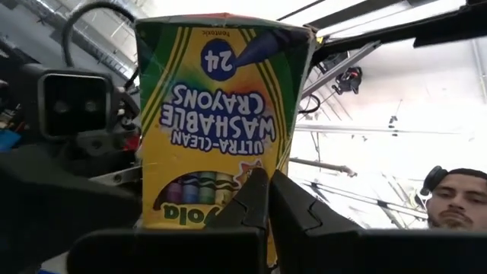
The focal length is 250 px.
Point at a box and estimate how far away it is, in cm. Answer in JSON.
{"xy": [224, 61], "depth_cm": 10.1}
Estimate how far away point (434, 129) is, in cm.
249.0
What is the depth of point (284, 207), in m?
0.07
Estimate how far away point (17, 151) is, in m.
0.12
